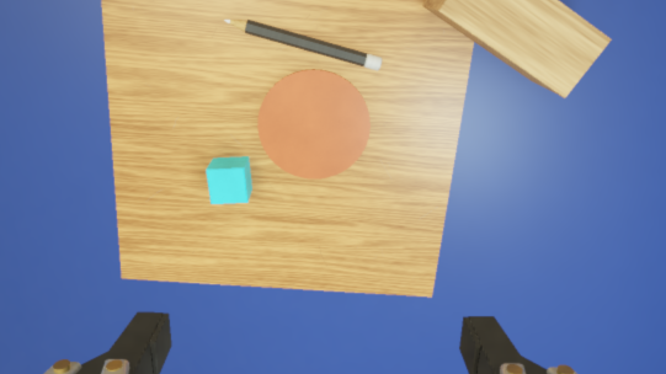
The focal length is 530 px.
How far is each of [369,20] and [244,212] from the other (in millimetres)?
195

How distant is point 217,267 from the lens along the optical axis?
1.594ft

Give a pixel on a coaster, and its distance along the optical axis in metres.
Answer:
(314, 123), 0.432 metres

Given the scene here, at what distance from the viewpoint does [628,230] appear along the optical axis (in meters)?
0.478

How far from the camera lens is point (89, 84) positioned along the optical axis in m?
0.422

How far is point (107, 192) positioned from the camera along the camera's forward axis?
0.457 metres

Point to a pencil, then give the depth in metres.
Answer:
[307, 43], 0.403 metres

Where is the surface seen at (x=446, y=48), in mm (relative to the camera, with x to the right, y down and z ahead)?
(89, -110, 415)

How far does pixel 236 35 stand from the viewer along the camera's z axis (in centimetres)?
40.9

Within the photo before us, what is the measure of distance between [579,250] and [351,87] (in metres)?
0.258

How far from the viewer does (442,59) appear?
0.419m

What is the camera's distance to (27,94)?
1.392 feet

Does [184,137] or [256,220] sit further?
[256,220]

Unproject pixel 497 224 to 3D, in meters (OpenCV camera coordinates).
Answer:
(0.147, 0.033, 0.474)

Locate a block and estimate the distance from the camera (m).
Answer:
(229, 180), 0.422 m

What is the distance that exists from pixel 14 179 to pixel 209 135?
6.90 inches

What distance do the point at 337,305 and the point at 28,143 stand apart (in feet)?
1.004

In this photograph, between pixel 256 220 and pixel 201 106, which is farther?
pixel 256 220

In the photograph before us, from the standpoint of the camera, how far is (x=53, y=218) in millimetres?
466
